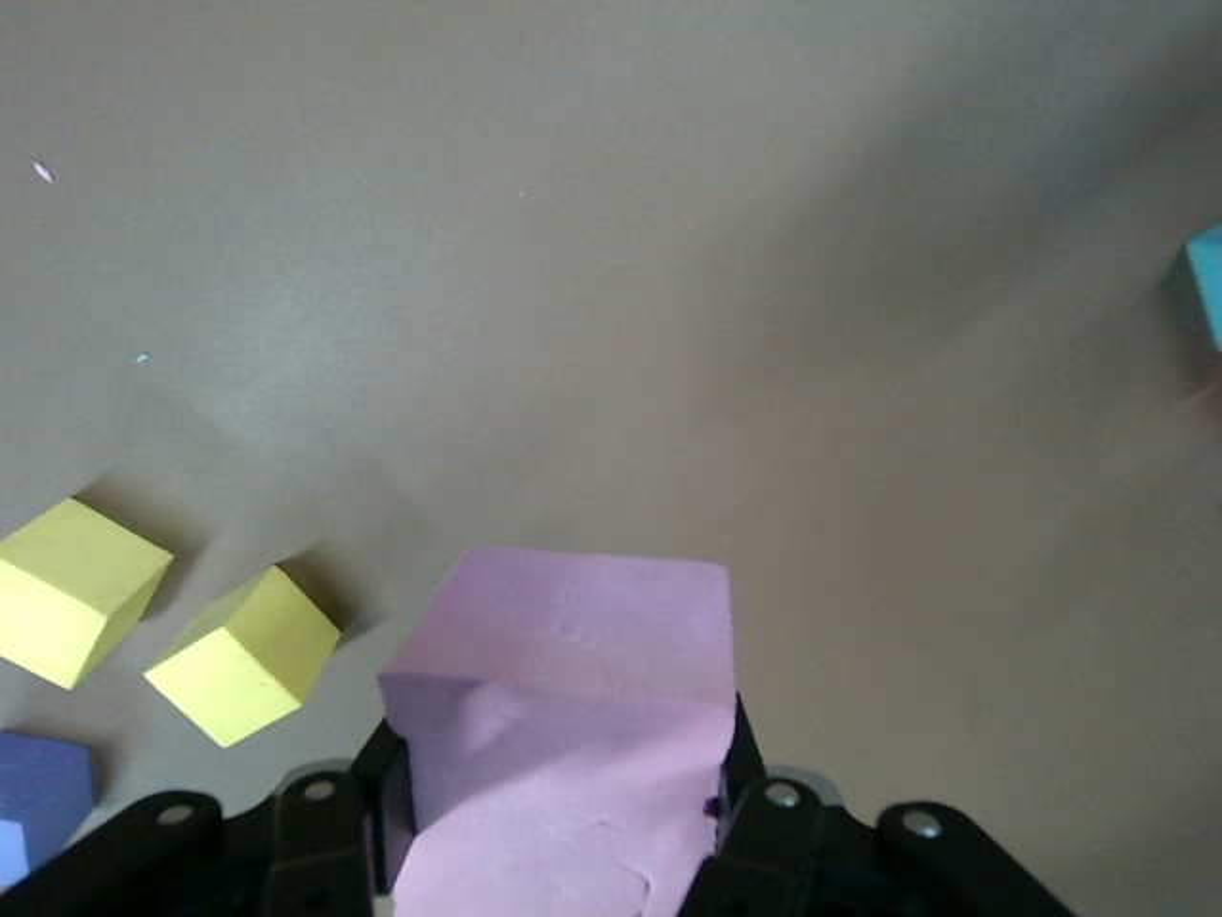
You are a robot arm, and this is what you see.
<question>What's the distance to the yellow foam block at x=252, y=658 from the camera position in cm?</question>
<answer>about 37.4 centimetres</answer>
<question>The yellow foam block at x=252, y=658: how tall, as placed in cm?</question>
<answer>about 6.3 centimetres</answer>
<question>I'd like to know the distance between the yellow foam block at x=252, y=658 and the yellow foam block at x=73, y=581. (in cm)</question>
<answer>about 9.9 centimetres</answer>
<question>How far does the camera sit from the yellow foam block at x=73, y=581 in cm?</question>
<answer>about 37.2 centimetres</answer>
